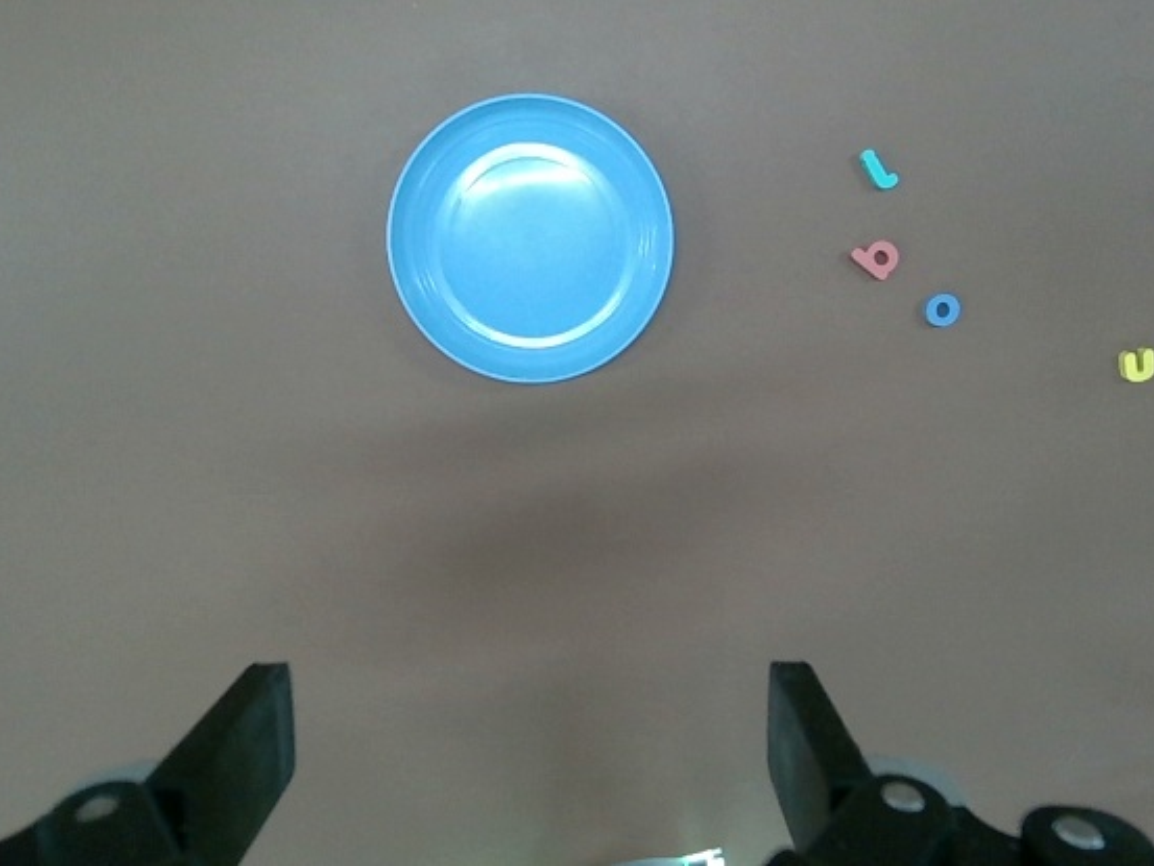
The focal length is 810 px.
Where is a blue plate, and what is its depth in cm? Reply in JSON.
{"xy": [529, 218], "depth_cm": 57.5}
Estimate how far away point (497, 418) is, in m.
0.606
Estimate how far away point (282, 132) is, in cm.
56.3
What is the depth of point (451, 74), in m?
0.560
